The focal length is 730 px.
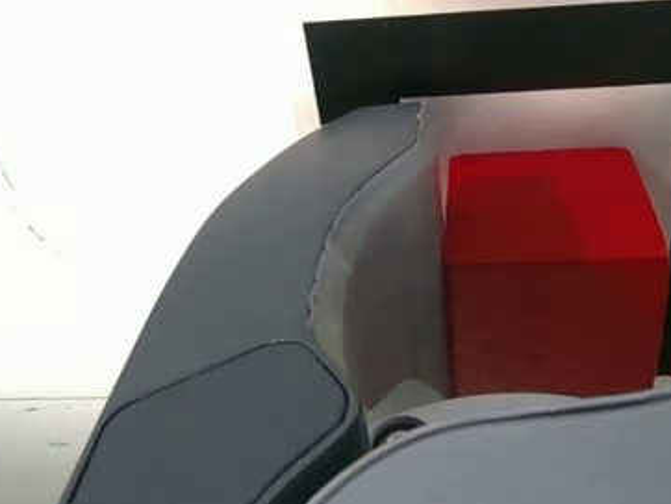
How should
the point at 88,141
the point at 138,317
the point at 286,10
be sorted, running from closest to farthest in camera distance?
1. the point at 286,10
2. the point at 88,141
3. the point at 138,317

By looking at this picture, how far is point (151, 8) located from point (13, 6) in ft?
0.095

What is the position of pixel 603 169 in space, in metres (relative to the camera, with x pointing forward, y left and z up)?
(0.145, -0.056, 0.017)

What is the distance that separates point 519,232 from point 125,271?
4.25 inches

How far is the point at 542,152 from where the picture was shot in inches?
6.06

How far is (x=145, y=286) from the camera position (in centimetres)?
19.7

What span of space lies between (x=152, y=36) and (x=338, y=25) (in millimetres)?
39

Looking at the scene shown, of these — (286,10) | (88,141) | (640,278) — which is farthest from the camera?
(88,141)

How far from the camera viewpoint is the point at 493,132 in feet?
0.506

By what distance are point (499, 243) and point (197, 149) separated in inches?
2.97

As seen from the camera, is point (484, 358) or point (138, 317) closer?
point (484, 358)

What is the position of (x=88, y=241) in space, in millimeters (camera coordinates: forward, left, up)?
(191, 61, 3)

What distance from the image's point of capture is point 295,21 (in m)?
0.146

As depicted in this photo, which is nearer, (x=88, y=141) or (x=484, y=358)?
(x=484, y=358)

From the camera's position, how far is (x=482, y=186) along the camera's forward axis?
145 millimetres

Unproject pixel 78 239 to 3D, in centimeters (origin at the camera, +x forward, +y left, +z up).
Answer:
(19.1, 6.3, 0.4)

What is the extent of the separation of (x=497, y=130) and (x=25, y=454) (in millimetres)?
187

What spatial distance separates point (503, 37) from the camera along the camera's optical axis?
141mm

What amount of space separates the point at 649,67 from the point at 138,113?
111mm

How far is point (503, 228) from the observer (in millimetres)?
134

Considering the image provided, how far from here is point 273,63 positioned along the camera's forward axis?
152 millimetres

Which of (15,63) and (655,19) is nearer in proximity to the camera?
(655,19)

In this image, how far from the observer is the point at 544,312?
0.130m
